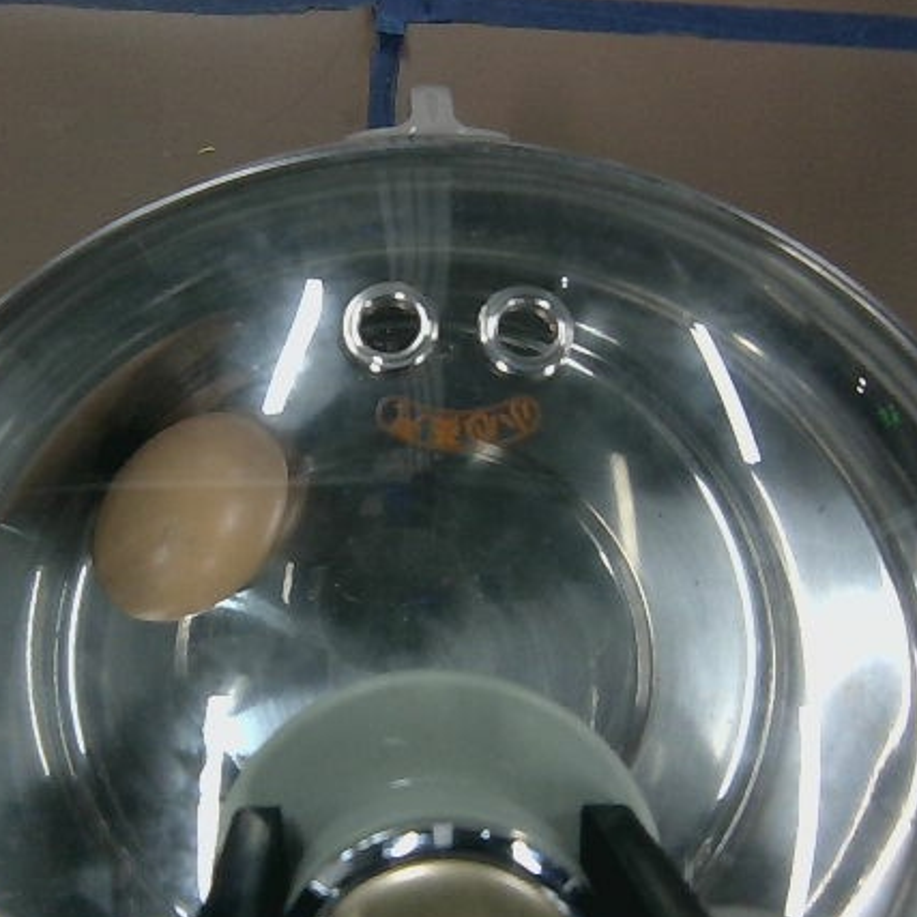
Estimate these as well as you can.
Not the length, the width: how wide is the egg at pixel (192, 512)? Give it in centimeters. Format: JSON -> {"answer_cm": 5.7}
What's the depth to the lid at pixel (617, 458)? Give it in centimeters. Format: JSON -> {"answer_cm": 24.7}
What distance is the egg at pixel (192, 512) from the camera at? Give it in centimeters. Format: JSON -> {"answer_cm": 24.6}
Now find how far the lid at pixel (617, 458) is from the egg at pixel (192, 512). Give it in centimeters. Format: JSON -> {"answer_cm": 10.6}
